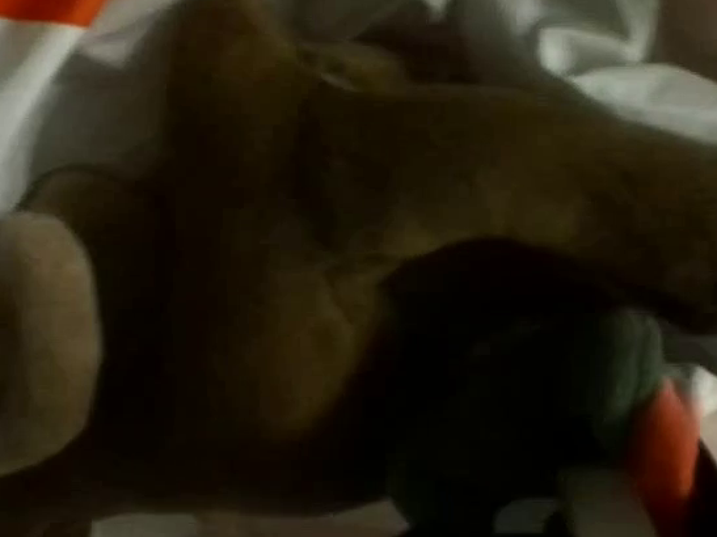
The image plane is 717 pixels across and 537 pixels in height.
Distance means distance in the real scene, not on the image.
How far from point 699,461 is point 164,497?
0.108 meters

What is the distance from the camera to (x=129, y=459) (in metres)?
0.196

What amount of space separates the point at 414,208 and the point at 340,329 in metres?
0.029

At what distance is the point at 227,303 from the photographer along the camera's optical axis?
17.8 centimetres

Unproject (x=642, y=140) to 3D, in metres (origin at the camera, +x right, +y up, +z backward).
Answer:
(0.046, 0.020, -0.153)

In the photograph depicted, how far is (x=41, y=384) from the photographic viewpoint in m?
0.189

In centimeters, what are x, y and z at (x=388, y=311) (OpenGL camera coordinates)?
(0.6, -0.8, -17.9)

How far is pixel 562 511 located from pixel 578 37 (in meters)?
0.082

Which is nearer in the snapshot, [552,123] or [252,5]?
[552,123]

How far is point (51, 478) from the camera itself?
0.207m

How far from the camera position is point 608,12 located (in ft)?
0.539

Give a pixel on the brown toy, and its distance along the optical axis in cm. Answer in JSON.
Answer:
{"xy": [278, 320], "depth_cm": 17.5}

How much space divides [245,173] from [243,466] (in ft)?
0.181

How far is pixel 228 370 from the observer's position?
0.588 feet

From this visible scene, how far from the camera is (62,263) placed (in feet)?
0.607

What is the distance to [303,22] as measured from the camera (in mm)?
191

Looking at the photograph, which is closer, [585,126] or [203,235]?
[585,126]

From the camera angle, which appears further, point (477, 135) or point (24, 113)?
point (24, 113)
